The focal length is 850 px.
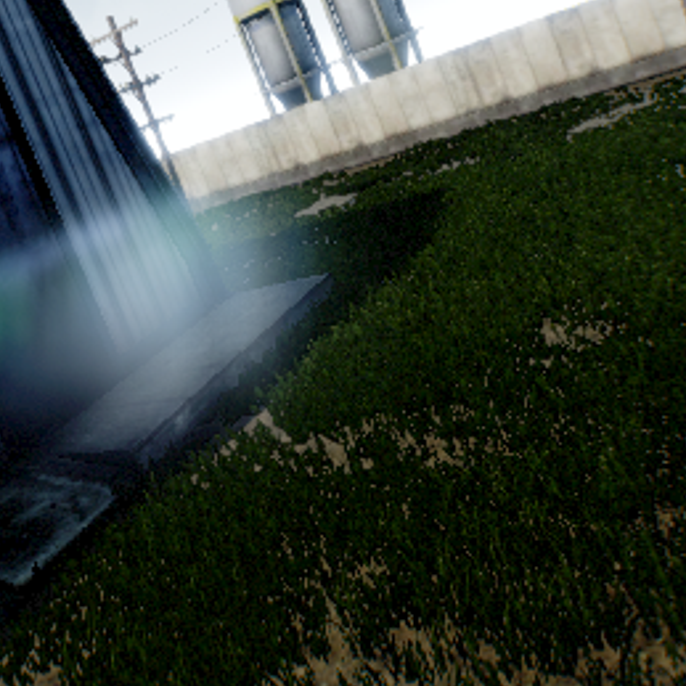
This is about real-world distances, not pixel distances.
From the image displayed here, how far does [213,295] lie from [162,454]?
7935 mm

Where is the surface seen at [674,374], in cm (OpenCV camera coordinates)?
(430, 28, 1261)

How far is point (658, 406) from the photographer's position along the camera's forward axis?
11828 mm

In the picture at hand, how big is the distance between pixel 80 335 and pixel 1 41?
702 centimetres

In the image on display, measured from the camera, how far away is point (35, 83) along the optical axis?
1838 cm

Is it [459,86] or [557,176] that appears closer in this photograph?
[557,176]

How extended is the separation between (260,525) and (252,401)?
4.79 metres

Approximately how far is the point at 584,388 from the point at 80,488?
8512 mm

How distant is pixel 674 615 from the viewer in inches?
326

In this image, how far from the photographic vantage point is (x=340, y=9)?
146 feet

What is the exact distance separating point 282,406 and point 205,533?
4.21 metres

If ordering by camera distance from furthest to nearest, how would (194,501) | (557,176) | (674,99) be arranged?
(674,99), (557,176), (194,501)

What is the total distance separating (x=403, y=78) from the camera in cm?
3859

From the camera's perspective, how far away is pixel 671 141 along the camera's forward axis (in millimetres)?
23368

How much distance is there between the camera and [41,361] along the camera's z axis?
1776 cm

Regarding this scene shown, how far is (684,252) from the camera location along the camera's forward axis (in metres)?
15.9

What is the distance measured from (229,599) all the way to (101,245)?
441 inches

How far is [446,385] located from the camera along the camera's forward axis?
14.2 meters

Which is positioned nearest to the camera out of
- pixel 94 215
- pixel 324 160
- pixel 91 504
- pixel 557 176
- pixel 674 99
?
pixel 91 504

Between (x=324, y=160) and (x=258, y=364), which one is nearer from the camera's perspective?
(x=258, y=364)

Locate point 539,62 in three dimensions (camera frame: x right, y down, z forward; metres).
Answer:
(8.13, -11.93, 36.04)

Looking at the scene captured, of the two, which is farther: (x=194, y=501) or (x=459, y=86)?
(x=459, y=86)

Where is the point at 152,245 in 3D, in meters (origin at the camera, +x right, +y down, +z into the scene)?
(-4.90, -2.51, 21.20)
